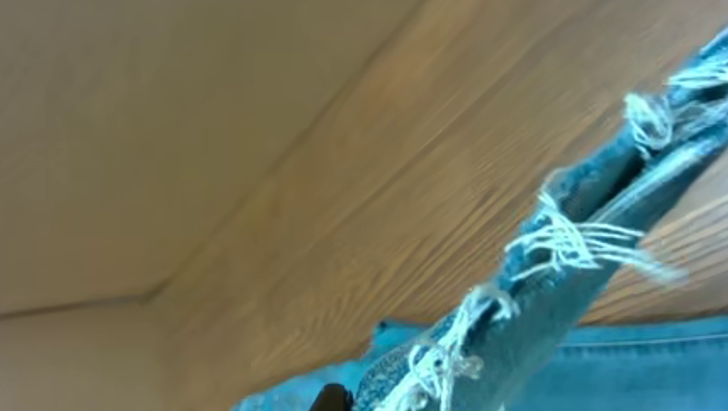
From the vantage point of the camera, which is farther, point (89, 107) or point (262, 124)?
point (262, 124)

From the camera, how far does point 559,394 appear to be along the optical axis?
50.0 cm

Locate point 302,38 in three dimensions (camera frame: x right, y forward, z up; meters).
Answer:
(-0.073, 0.657, 0.199)

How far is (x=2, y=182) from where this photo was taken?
0.672 meters

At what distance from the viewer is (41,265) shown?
87.3 centimetres

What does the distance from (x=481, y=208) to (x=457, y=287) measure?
0.301ft

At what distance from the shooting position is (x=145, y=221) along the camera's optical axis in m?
0.879

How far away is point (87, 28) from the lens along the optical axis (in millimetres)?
530

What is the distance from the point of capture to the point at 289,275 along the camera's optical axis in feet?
2.726

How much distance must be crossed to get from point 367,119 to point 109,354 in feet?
2.431

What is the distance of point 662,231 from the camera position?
46.0 cm

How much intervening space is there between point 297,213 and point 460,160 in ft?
0.989

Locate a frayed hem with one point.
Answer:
(584, 233)

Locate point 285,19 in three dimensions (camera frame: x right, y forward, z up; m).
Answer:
(-0.088, 0.622, 0.209)

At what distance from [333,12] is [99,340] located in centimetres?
82.1

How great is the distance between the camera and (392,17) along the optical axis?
26.89 inches

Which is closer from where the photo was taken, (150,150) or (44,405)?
(150,150)
